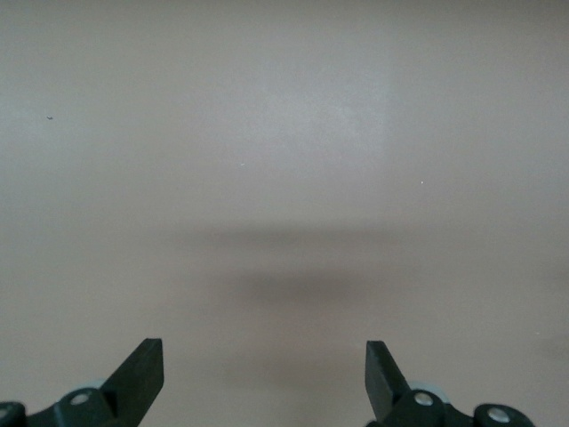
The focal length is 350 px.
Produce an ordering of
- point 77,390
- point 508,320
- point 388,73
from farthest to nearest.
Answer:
point 508,320 → point 388,73 → point 77,390

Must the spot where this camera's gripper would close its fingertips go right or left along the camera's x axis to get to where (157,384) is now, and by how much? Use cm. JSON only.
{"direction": "left", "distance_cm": 4.5}

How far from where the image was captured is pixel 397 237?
21.30 inches

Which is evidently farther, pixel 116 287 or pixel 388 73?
pixel 116 287

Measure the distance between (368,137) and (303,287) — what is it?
0.258 m

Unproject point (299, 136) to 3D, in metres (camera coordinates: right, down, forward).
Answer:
(0.018, -0.123, 0.526)

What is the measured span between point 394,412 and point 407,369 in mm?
539

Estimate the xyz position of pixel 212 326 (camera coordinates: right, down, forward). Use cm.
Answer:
(-12.6, 18.4, 58.3)

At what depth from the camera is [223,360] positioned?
0.590 meters

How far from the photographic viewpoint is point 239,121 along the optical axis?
0.528 metres

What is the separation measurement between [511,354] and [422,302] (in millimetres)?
172

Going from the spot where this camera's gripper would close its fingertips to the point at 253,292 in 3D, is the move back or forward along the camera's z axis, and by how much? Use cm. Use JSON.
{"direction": "forward", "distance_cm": 40.5}

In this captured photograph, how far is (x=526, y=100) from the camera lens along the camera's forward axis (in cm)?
49.9

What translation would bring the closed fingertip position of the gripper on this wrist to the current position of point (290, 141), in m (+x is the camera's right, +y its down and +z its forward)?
(0.015, -0.178, 0.364)

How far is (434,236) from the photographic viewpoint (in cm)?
53.7

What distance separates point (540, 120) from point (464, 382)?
0.431 metres

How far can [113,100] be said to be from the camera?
53.5 centimetres

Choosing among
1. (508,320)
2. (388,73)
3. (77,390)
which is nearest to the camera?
(77,390)

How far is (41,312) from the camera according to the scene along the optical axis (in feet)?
1.965

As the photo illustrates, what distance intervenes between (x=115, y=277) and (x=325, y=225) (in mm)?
366

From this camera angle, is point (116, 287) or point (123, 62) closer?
point (123, 62)

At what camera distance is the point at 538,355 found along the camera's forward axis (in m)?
0.556

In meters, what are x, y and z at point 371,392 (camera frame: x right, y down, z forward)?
(0.034, 0.071, 0.139)

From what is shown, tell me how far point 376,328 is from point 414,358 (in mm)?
82

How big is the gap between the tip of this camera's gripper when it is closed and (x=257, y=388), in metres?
0.492

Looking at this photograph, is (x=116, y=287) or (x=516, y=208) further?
(x=116, y=287)

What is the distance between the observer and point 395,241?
0.542 m
